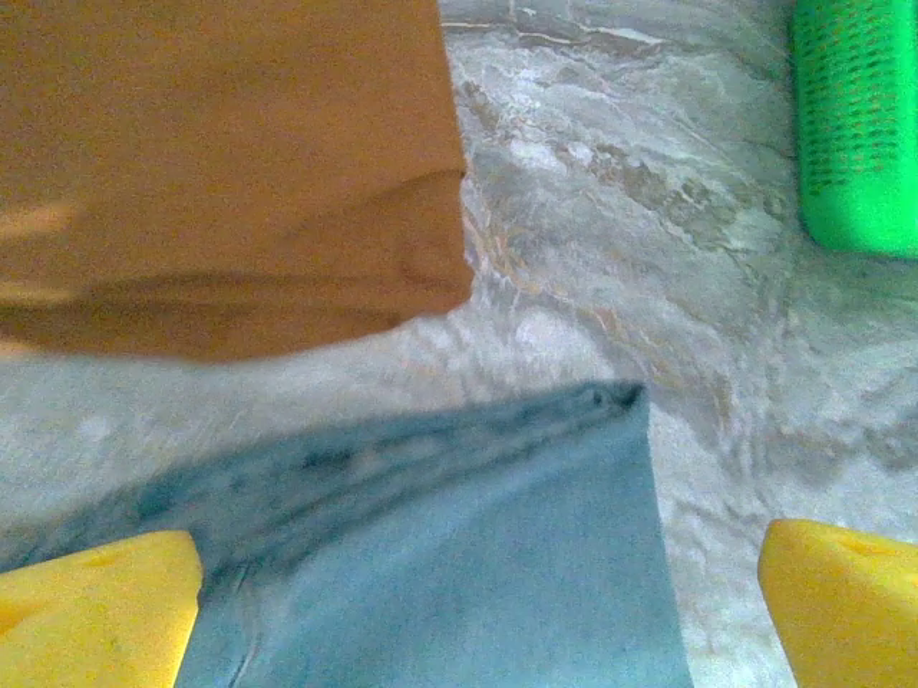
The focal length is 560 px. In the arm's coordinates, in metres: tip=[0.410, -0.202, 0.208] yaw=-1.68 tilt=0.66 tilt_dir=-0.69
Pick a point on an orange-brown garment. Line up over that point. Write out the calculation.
Orange-brown garment: at (215, 172)
Going straight down, the gripper lands at: (320, 454)
Offset right in the picture: about -0.047 m
Offset up in the picture: about 0.118 m
Picture right, in the arm's axes = (cos(yaw), sin(yaw)) = (cos(-1.68), sin(-1.68)) = (-0.109, -0.994)
Picture up, in the arm's axes = (-sin(yaw), cos(yaw)) = (0.994, -0.109)
Move = offset right * picture right + offset up * picture up = -0.047 * (-0.109, -0.994) + 0.118 * (0.994, -0.109) = (0.122, 0.034) m
New position = tip + move = (0.410, -0.202) + (0.122, 0.034) = (0.532, -0.168) m
Distance to move = sqrt(0.122^2 + 0.034^2) = 0.127 m
Already lined up (within 0.02 m)? 0.127 >= 0.02, so no
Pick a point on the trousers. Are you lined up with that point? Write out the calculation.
Trousers: at (474, 574)
Going straight down, the gripper lands at: (320, 454)
Offset right in the picture: about 0.068 m
Offset up in the picture: about -0.056 m
Picture right, in the arm's axes = (cos(yaw), sin(yaw)) = (cos(-1.68), sin(-1.68)) = (-0.109, -0.994)
Picture up, in the arm's axes = (-sin(yaw), cos(yaw)) = (0.994, -0.109)
Move = offset right * picture right + offset up * picture up = 0.068 * (-0.109, -0.994) + (-0.056) * (0.994, -0.109) = (-0.063, -0.061) m
New position = tip + move = (0.410, -0.202) + (-0.063, -0.061) = (0.347, -0.263) m
Distance to move = sqrt((-0.063)^2 + (-0.061)^2) = 0.088 m
Lined up (within 0.02 m)? 0.088 >= 0.02, so no
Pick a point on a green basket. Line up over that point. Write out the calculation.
Green basket: at (858, 129)
Going straight down, the gripper lands at: (320, 454)
Offset right in the picture: about 0.326 m
Offset up in the picture: about 0.196 m
Picture right, in the arm's axes = (cos(yaw), sin(yaw)) = (cos(-1.68), sin(-1.68)) = (-0.109, -0.994)
Picture up, in the arm's axes = (-sin(yaw), cos(yaw)) = (0.994, -0.109)
Move = offset right * picture right + offset up * picture up = 0.326 * (-0.109, -0.994) + 0.196 * (0.994, -0.109) = (0.159, -0.345) m
New position = tip + move = (0.410, -0.202) + (0.159, -0.345) = (0.569, -0.547) m
Distance to move = sqrt(0.159^2 + (-0.345)^2) = 0.380 m
Already lined up (within 0.02 m)? 0.380 >= 0.02, so no
